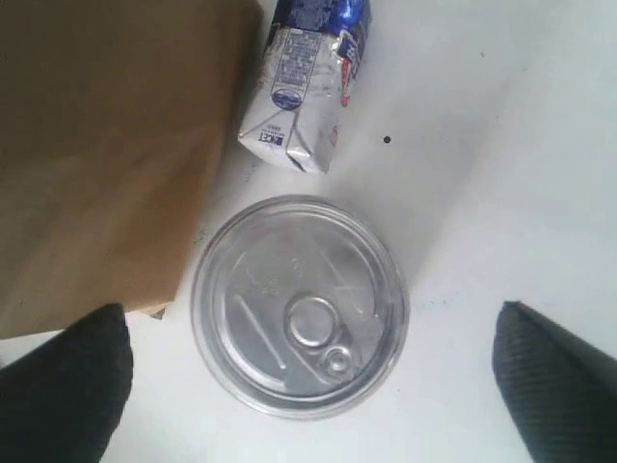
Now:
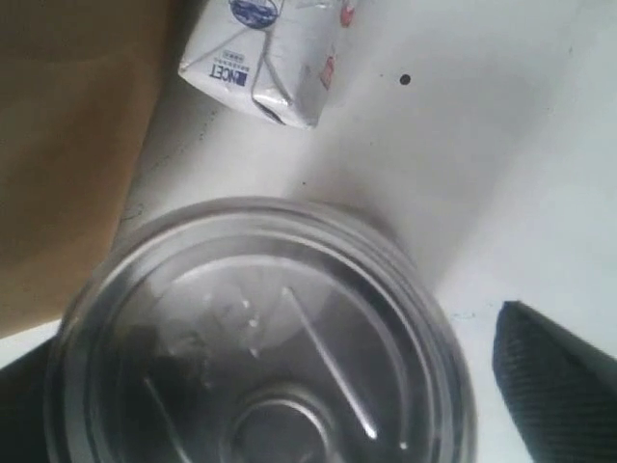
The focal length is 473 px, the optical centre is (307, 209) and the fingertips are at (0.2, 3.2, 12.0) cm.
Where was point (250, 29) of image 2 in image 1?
[284, 110]
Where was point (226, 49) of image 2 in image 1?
[269, 123]
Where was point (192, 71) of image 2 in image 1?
[247, 138]
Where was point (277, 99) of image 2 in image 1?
[302, 153]
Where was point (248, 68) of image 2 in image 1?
[283, 134]
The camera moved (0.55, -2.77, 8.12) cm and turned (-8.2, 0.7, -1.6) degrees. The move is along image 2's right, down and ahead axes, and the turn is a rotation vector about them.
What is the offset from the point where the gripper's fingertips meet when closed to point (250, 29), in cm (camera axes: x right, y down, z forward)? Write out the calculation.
Match in image 1: (284, 110)
Lens distortion: small
Corrected for the turn = (284, 110) rotated by (8.2, -0.7, 1.6) degrees = (281, 36)
Parallax in x = 281 - 250 = 31 px
Pixels from centre = 281 - 307 = -26 px
Depth = (focal length × move right - pixels from centre × move ahead) / parallax = (473 × 0.55 - (-26) × 8.12) / 31 = (260.15 - (-211.12)) / 31 = 471.27 / 31 = 15.2 cm
Right of the camera = (x - centre x) × depth / focal length = (250 - 307) × 15.2 / 473 = -1.8 cm
Down from the camera = (y - centre y) × depth / focal length = (29 - 209) × 15.2 / 473 = -5.8 cm
From the fingertips = (right, down, depth) - fingertips = (-1.8, -5.8, 15.2) - (0.2, 3.2, 12.0) = (-2.0, -9.0, 3.2) cm
Between the fingers? no
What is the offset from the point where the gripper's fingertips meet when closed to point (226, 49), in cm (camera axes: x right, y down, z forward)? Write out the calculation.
Match in image 1: (269, 123)
Lens distortion: small
Corrected for the turn = (269, 123) rotated by (8.2, -0.7, 1.6) degrees = (265, 49)
Parallax in x = 265 - 226 = 39 px
Pixels from centre = 265 - 307 = -42 px
Depth = (focal length × move right - pixels from centre × move ahead) / parallax = (473 × 0.55 - (-42) × 8.12) / 39 = (260.15 - (-341.04)) / 39 = 601.19 / 39 = 15.4 cm
Right of the camera = (x - centre x) × depth / focal length = (226 - 307) × 15.4 / 473 = -2.6 cm
Down from the camera = (y - centre y) × depth / focal length = (49 - 209) × 15.4 / 473 = -5.2 cm
From the fingertips = (right, down, depth) - fingertips = (-2.6, -5.2, 15.4) - (0.2, 3.2, 12.0) = (-2.8, -8.4, 3.4) cm
Between the fingers? no
